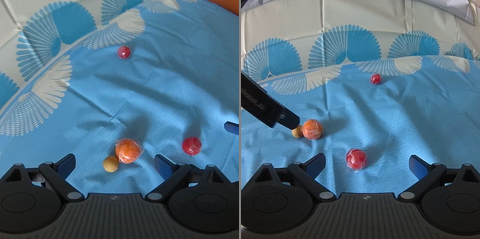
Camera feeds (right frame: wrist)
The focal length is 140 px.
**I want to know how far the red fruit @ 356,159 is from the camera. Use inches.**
7.2

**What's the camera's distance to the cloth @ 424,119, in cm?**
25.4

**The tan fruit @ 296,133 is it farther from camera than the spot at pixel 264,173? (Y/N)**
Y

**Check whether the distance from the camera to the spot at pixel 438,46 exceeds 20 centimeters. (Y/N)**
Y

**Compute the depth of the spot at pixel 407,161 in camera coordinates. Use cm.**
18.8

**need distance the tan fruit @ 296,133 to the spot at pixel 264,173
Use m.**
0.174

